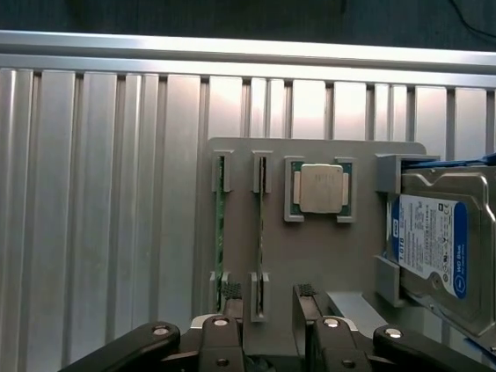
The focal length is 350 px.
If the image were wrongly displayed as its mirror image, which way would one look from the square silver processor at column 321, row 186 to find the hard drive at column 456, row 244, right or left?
Left.
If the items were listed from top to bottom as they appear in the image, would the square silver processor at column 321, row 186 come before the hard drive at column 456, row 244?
Yes.
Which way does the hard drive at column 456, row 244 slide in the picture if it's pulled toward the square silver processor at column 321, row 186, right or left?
Left.
